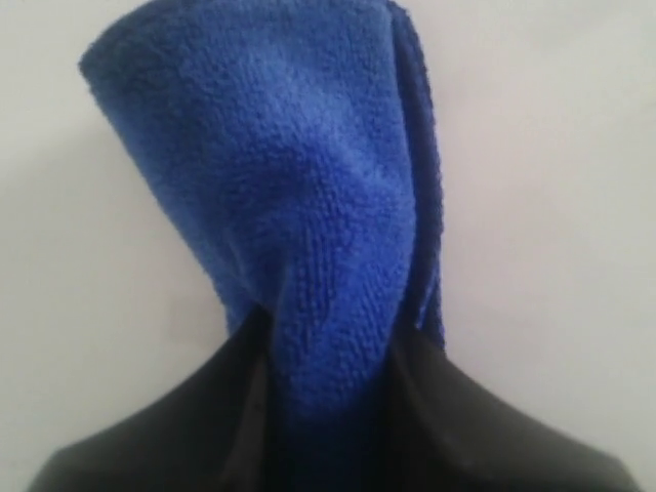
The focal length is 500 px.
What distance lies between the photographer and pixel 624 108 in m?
0.144

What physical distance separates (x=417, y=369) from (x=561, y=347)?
8.0 cm

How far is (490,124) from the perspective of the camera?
145mm

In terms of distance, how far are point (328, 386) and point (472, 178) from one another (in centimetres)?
8.0

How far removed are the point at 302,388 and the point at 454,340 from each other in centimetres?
7.0

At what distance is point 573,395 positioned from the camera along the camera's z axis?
14.7 centimetres

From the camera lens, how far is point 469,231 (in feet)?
0.482

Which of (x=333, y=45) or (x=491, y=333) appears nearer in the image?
(x=333, y=45)

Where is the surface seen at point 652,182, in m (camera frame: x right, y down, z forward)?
(0.092, -0.011, 0.144)

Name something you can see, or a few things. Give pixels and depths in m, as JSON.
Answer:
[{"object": "cloth", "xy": [298, 205], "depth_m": 0.099}]

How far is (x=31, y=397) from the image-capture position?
0.158 metres

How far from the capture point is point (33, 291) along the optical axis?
15.6cm

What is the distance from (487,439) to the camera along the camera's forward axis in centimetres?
6.2

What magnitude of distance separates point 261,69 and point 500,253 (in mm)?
88

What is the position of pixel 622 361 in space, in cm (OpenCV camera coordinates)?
(8.5, 4.0, 14.7)

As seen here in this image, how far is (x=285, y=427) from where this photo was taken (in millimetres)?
94
